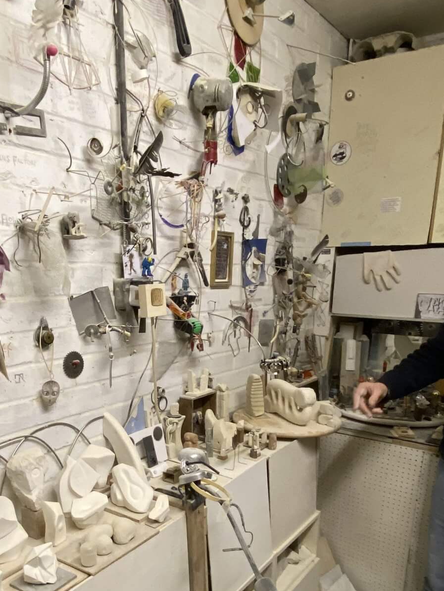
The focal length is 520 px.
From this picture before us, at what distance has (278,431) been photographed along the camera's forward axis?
1.72 metres

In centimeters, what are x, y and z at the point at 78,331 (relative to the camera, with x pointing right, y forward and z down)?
(-36, 127, 10)

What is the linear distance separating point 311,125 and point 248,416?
125 cm

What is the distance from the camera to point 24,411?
1120 millimetres

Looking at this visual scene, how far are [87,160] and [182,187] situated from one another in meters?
0.40

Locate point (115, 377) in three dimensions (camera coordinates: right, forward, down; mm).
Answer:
(-295, 1381, 233)

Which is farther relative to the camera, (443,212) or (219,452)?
(443,212)

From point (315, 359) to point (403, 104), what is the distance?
3.63ft

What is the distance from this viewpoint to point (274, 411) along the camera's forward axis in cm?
191

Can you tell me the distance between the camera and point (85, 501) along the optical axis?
3.30 ft

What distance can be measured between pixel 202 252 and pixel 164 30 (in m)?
0.61

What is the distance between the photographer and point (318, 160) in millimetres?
2472

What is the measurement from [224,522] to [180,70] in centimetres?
131

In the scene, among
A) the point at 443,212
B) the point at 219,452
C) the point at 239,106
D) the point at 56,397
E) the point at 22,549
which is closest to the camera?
the point at 22,549

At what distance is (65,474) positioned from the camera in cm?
108

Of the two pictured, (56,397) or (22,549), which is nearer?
(22,549)

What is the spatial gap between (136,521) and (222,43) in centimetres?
153

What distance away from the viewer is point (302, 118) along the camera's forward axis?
7.46 ft

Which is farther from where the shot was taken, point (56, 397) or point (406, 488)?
point (406, 488)

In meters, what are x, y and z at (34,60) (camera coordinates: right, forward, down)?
(-0.41, 1.21, -0.48)

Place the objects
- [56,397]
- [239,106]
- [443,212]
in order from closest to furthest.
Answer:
[56,397], [239,106], [443,212]

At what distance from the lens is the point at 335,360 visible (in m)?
2.63

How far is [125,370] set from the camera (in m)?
1.42
